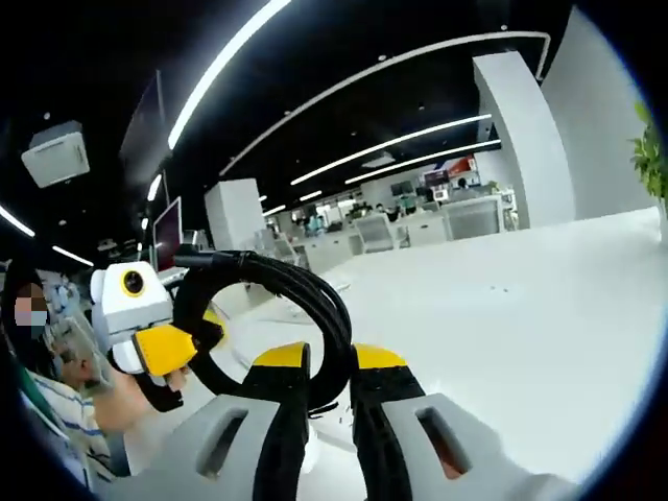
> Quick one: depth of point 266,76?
about 75.6 in
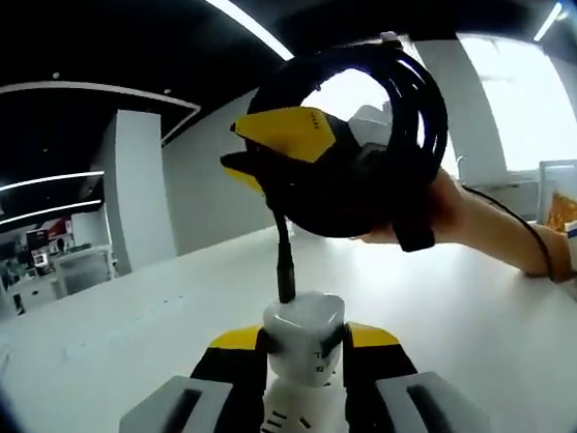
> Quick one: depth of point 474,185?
about 60.6 in
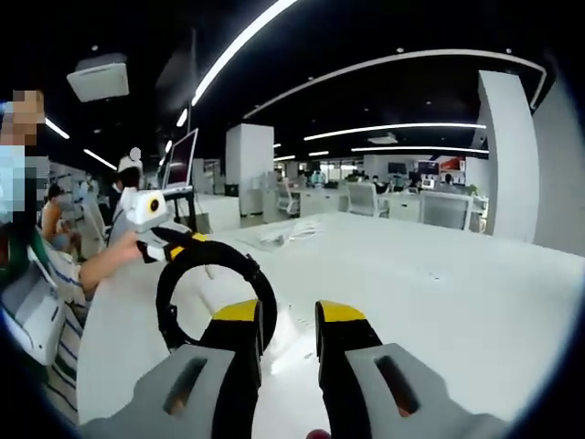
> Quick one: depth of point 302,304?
about 11.6 in
